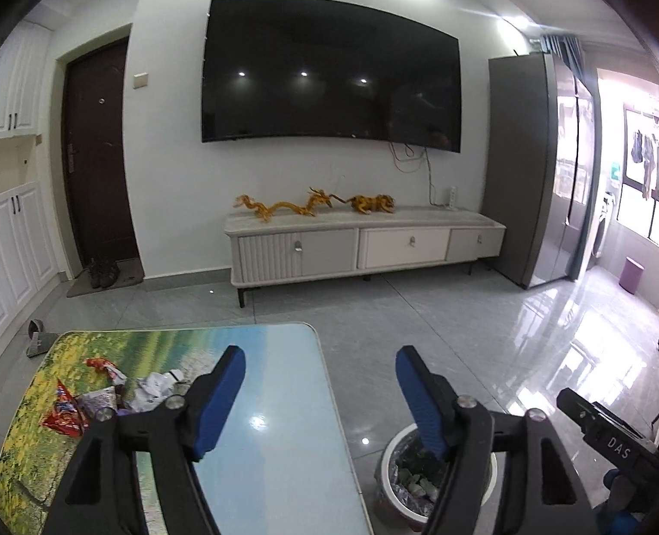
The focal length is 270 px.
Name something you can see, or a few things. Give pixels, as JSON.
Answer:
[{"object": "crumpled red snack wrapper", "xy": [64, 413]}]

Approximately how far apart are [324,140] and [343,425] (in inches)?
52.61

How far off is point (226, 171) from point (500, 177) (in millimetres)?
1863

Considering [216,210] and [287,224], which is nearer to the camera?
[287,224]

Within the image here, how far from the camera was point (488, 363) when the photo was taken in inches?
37.50

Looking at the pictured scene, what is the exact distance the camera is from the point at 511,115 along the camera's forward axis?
1340mm

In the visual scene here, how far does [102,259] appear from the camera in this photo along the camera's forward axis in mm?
1445

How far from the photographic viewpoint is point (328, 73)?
110.9 cm

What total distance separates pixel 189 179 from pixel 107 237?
1208 mm

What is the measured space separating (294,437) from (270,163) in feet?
4.309

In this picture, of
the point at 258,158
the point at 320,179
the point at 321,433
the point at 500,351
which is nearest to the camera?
the point at 321,433

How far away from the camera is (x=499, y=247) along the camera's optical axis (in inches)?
65.89

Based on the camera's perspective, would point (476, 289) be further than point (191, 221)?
Yes

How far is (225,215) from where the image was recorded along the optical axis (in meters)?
1.352

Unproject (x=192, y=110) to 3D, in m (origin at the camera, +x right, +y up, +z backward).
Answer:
(-0.693, 0.822, -1.054)

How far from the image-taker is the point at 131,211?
3.825 ft

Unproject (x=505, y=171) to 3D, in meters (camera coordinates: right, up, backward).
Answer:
(1.298, 0.726, -1.549)

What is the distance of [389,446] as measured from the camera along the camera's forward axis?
420mm
